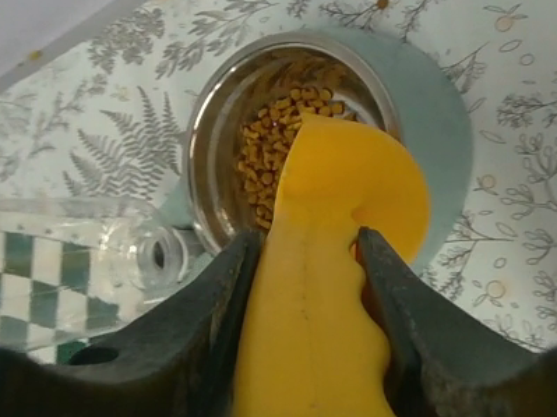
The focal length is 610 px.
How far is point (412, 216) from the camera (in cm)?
18.0
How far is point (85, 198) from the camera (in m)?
0.47
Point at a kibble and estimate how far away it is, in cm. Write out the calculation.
Location: (270, 129)
Opposite edges: (244, 192), (326, 90)
Apparent size = sqrt((326 - 244)**2 + (192 - 90)**2) = 131 px
Real size ~ 7.5 cm
Distance = focal length * real size / apparent size = 610 * 7.5 / 131 = 34.9 cm
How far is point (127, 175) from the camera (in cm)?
44.5
